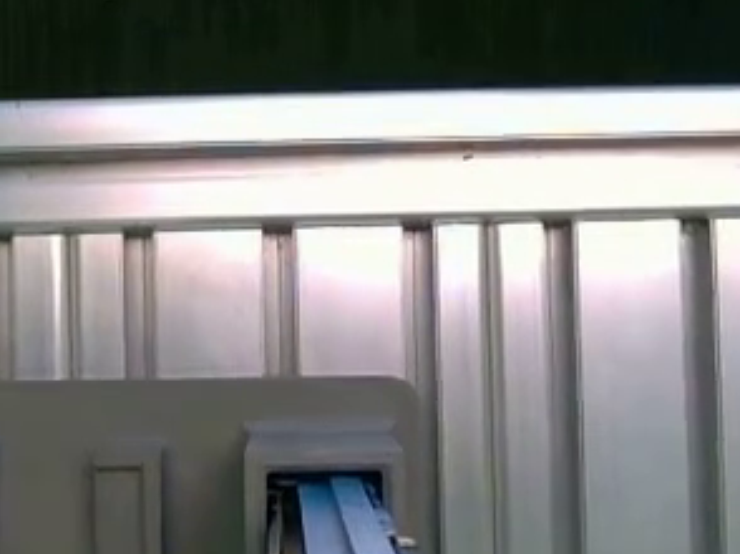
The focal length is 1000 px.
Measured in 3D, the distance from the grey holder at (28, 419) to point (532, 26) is 930 mm.
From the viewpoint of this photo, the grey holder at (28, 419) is 265 mm away.
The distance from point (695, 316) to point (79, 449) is 177 mm.
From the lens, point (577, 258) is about 288 mm away.
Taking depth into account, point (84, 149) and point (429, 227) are 100 mm apart.
